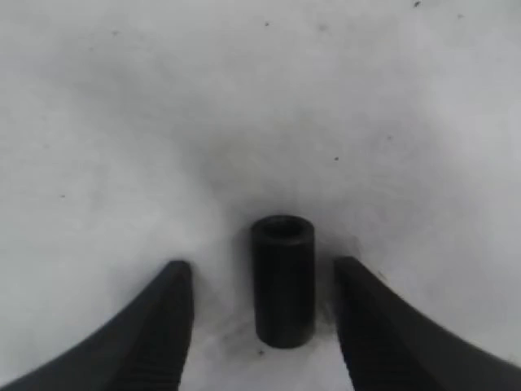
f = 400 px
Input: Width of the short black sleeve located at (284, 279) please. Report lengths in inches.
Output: 0.7 in.
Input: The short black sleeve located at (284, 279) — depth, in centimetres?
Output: 11.1 cm.
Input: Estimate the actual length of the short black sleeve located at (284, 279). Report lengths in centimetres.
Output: 3.9 cm.
